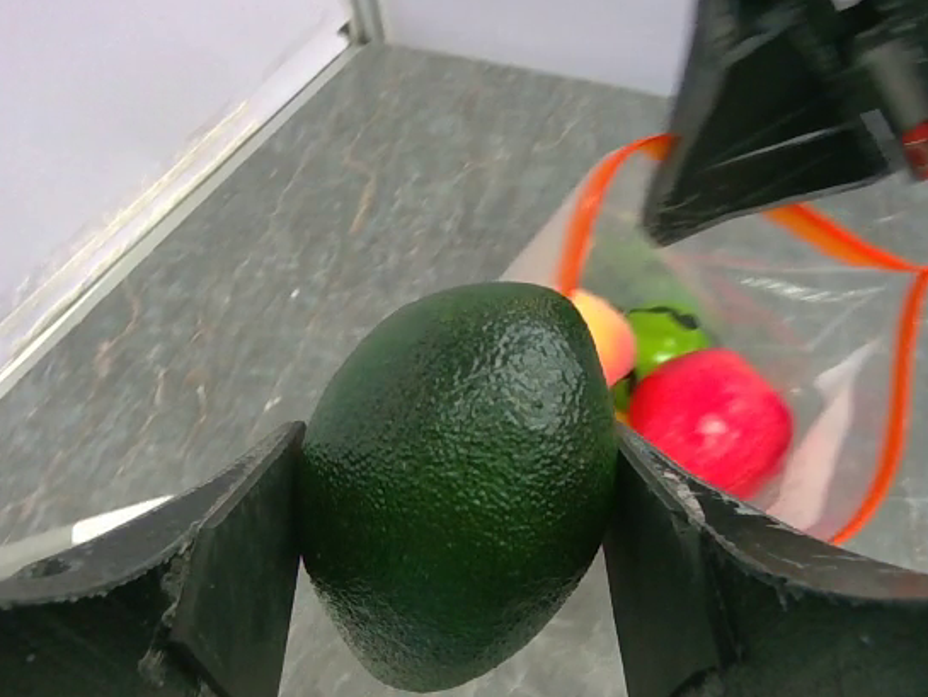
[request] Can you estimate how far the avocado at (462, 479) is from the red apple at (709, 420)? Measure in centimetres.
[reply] 24.2 cm
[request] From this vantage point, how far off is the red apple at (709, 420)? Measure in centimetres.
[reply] 31.7 cm
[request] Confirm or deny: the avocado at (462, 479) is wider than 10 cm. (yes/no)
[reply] no
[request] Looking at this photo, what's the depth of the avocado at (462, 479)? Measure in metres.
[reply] 0.106 m
